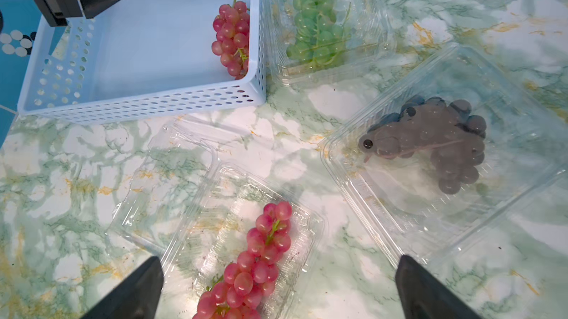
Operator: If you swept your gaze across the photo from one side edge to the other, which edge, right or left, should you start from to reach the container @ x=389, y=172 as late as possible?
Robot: left
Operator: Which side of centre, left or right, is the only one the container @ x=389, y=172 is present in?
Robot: right
